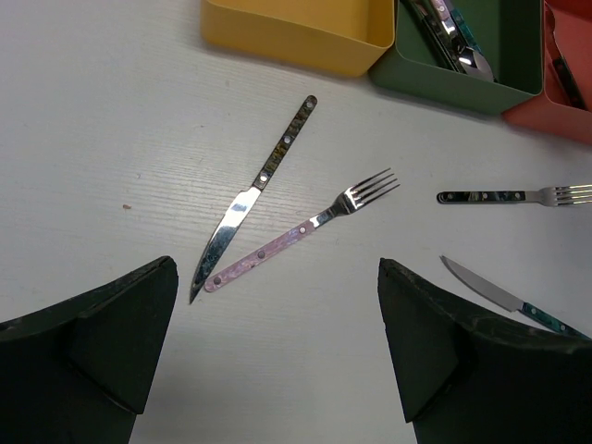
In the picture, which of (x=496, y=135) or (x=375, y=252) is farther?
(x=496, y=135)

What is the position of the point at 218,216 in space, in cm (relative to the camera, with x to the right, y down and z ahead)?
(-6.5, -0.8, 33.8)

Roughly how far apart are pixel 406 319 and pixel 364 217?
0.272 metres

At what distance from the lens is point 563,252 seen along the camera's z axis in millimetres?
445

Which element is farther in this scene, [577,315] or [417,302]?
[577,315]

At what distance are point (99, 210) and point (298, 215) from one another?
179 millimetres

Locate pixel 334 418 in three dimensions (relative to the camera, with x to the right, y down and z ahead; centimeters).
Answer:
(4.3, 18.4, 34.3)

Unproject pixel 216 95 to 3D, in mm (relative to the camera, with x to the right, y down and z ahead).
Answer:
(-70, -126, 353)

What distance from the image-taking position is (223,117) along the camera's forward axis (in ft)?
1.154

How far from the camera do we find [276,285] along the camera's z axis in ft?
1.130

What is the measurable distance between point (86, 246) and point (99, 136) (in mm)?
98

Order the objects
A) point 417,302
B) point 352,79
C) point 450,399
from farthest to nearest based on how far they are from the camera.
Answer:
1. point 352,79
2. point 417,302
3. point 450,399

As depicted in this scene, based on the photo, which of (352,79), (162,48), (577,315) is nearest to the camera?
(162,48)

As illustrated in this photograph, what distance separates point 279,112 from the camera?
1.206 feet

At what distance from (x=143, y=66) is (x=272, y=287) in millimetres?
240

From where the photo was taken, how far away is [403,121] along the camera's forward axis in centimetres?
40.6

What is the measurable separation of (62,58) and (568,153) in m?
0.588

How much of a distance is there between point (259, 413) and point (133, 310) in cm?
26.1

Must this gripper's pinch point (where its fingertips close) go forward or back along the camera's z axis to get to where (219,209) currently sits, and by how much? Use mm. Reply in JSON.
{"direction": "forward", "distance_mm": 190}

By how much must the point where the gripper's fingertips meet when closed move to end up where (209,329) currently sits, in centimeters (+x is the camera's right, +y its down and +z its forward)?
(-6.6, 7.6, 17.4)

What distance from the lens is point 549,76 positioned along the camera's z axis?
476 mm

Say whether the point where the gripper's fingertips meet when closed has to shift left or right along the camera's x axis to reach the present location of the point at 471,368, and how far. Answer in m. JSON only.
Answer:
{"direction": "right", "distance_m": 0.042}

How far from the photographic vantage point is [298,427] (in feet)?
1.093

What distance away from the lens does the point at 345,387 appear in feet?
1.147

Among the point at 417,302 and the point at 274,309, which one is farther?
the point at 274,309

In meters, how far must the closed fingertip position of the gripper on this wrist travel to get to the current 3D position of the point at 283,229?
0.204

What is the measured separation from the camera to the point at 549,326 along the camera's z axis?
417mm
